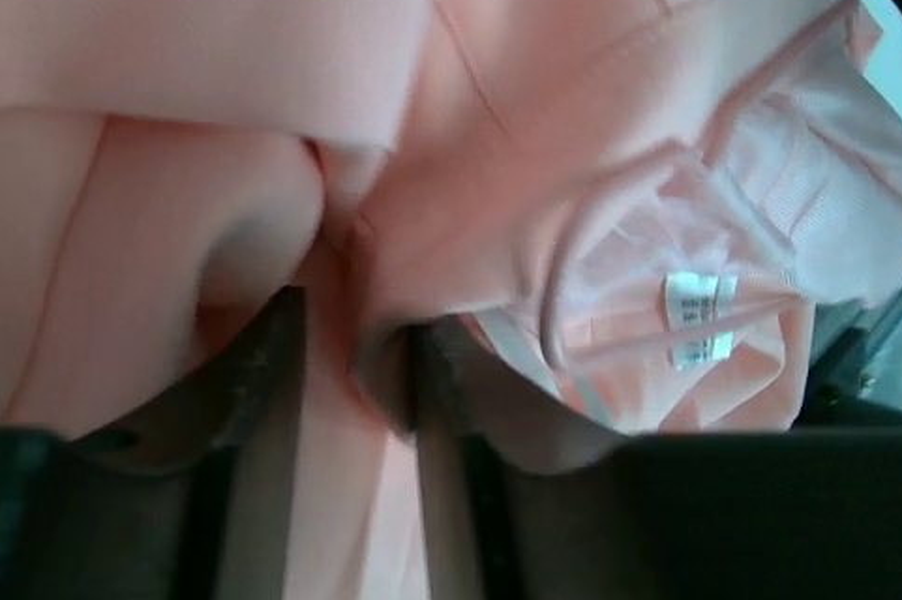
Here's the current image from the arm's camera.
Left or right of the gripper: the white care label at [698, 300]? right
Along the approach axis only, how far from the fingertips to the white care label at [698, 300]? 1.1 inches
